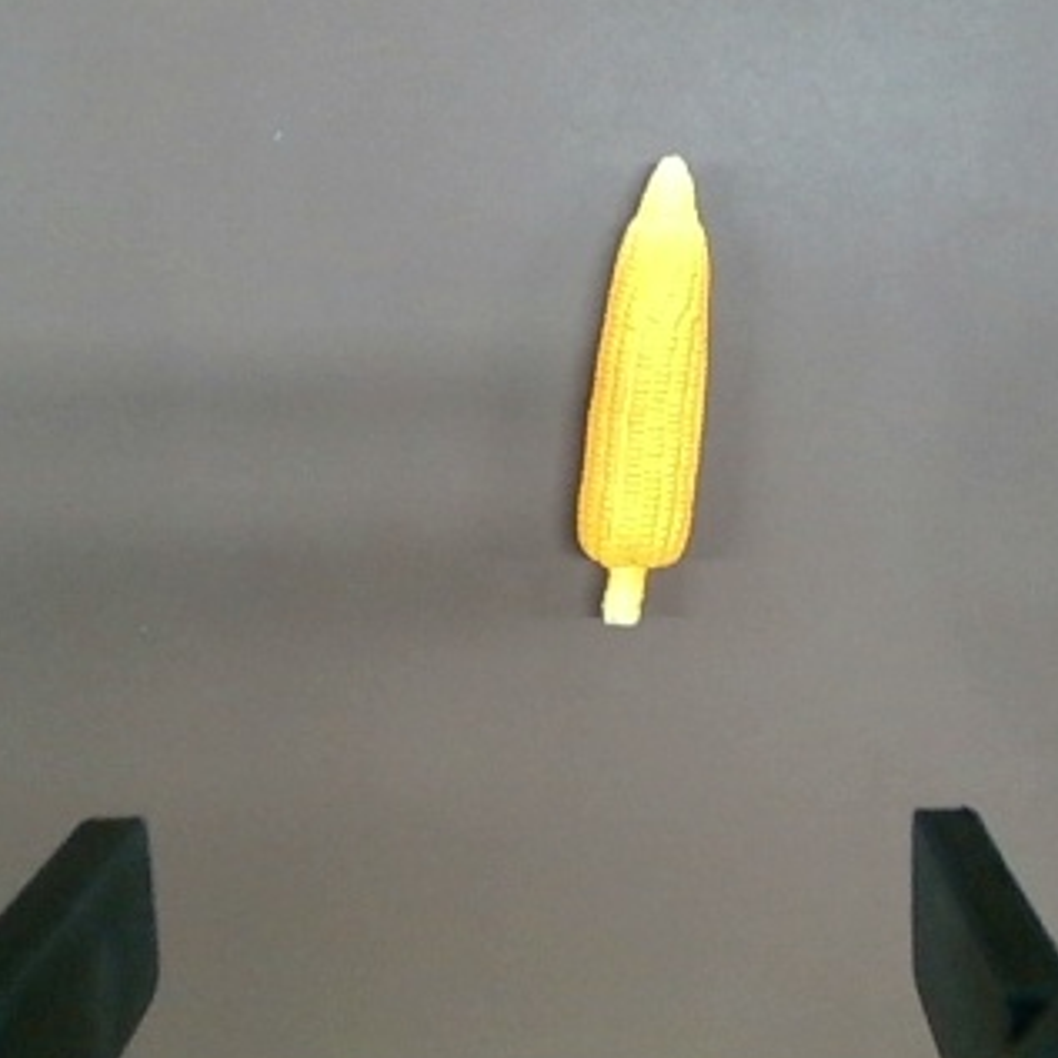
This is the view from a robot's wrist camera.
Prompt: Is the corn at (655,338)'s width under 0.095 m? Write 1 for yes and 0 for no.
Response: 1

